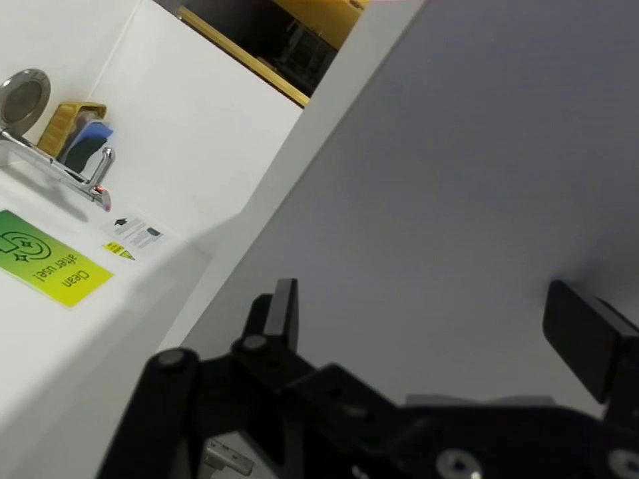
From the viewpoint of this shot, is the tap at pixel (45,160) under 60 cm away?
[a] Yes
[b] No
[b] No
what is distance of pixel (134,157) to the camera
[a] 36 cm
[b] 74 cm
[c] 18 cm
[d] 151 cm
[d] 151 cm
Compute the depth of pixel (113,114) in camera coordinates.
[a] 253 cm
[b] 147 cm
[b] 147 cm
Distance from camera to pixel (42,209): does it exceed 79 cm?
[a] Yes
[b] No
[a] Yes
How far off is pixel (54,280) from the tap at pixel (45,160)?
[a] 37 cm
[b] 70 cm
[a] 37 cm
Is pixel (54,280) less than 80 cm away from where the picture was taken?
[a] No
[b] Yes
[a] No
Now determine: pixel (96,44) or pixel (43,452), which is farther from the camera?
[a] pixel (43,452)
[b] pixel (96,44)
[b] pixel (96,44)
